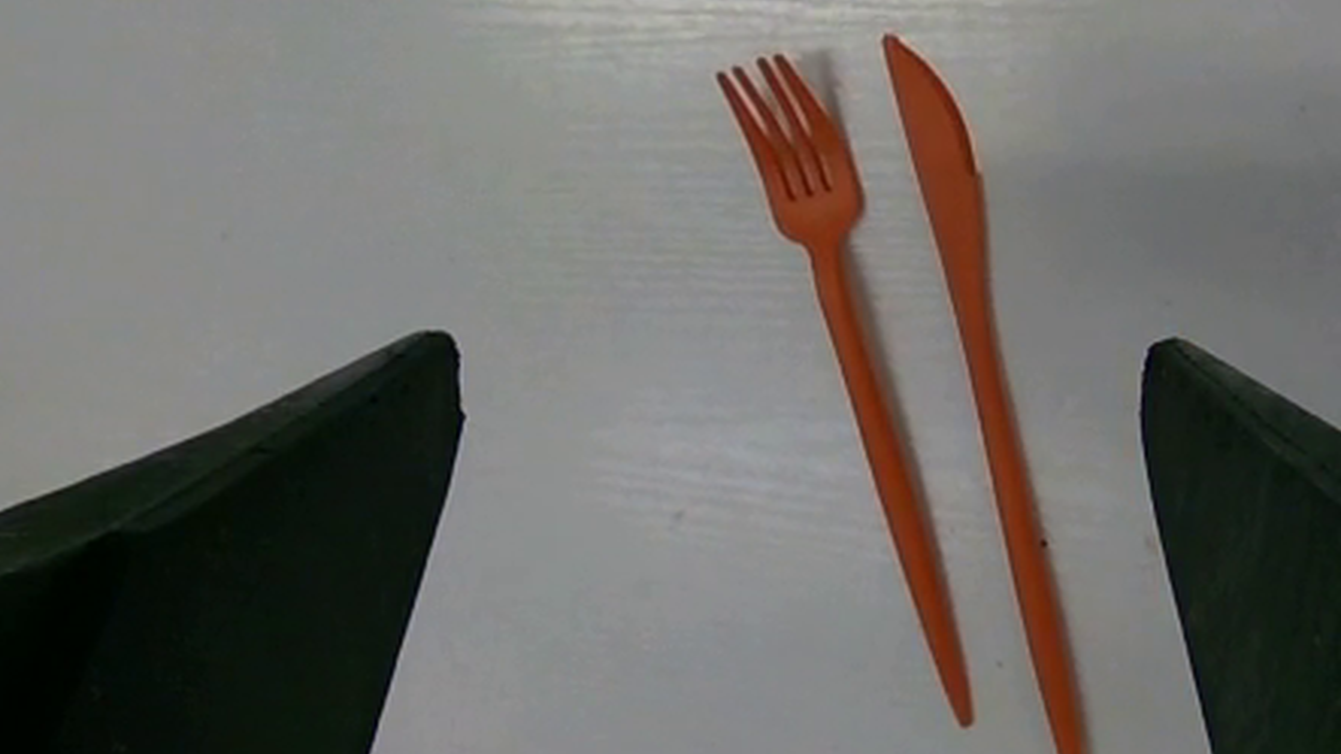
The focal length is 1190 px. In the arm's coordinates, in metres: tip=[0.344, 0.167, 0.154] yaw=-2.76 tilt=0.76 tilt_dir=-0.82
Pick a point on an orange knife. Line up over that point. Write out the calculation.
Orange knife: at (939, 137)
Going straight down, the gripper lands at: (1009, 201)
Error right in the image ≈ -0.016 m
Error up in the image ≈ 0.015 m
Image right, in the arm's axes = (cos(yaw), sin(yaw)) = (cos(-2.76), sin(-2.76)) = (-0.928, -0.372)
Image up, in the arm's axes = (-sin(yaw), cos(yaw)) = (0.372, -0.928)
Move = error right × image right + error up × image up = -0.016 × (-0.928, -0.372) + 0.015 × (0.372, -0.928) = (0.020, -0.008) m
Target = tip + move = (0.344, 0.167) + (0.020, -0.008) = (0.364, 0.159) m
Length of the move = √(0.020² + (-0.008)²) = 0.022 m
Already lined up (within 0.02 m)? 0.022 ≥ 0.02, so no
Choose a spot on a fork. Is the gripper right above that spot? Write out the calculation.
Fork: at (803, 158)
Going straight down, the gripper lands at: (1009, 201)
Error right in the image ≈ -0.049 m
Error up in the image ≈ 0.008 m
Image right, in the arm's axes = (cos(yaw), sin(yaw)) = (cos(-2.76), sin(-2.76)) = (-0.928, -0.372)
Image up, in the arm's axes = (-sin(yaw), cos(yaw)) = (0.372, -0.928)
Move = error right × image right + error up × image up = -0.049 × (-0.928, -0.372) + 0.008 × (0.372, -0.928) = (0.048, 0.011) m
Target = tip + move = (0.344, 0.167) + (0.048, 0.011) = (0.392, 0.178) m
Length of the move = √(0.048² + 0.011²) = 0.049 m
Lined up (within 0.02 m)? 0.049 ≥ 0.02, so no
